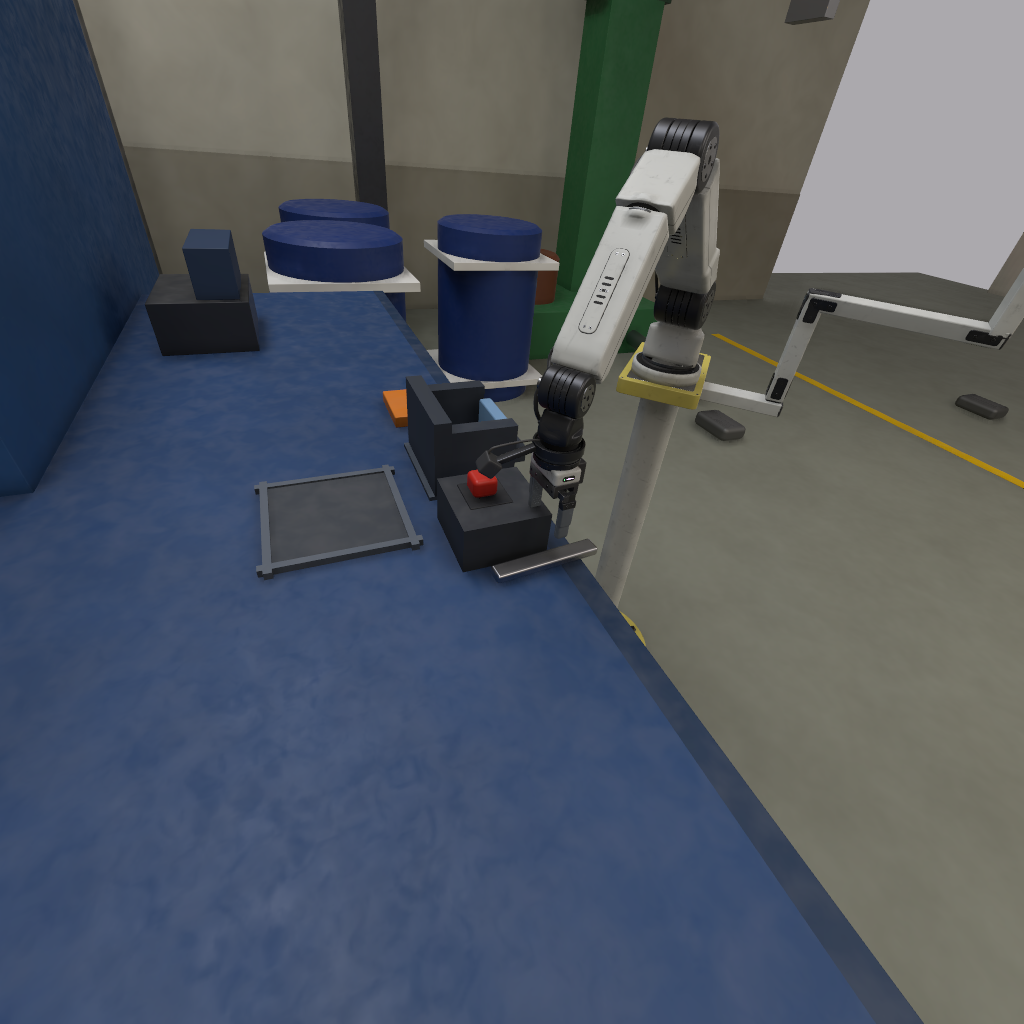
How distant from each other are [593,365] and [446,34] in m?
4.519

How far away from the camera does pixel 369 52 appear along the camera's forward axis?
9.458ft

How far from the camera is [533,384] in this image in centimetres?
323.6

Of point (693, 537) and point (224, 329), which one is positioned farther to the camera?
point (693, 537)

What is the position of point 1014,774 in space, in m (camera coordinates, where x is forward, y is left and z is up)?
(1.481, -1.483, -0.775)

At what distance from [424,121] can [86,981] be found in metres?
4.883

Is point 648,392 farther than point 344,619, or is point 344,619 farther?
point 648,392

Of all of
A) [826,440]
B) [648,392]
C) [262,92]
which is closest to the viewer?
[648,392]

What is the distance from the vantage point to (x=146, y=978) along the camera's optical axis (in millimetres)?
382

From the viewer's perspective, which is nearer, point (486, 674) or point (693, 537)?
point (486, 674)

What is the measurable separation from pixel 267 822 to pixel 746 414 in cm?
356.2

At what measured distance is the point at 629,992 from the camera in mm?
398

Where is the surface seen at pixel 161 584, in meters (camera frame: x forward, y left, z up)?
(0.691, 0.483, -0.100)

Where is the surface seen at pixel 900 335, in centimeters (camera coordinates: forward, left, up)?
(535.6, -414.7, 188.4)

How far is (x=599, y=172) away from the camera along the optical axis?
3788 millimetres

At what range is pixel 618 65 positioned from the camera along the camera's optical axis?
342.8 cm

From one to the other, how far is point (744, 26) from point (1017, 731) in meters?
5.647

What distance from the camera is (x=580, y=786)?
1.711 feet

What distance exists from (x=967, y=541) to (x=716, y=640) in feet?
5.303

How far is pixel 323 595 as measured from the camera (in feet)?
2.294

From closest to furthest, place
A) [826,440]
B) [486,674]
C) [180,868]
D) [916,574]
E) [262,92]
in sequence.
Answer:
[180,868]
[486,674]
[916,574]
[826,440]
[262,92]

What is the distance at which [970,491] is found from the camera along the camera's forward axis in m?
2.802

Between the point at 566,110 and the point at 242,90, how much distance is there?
2.476 meters
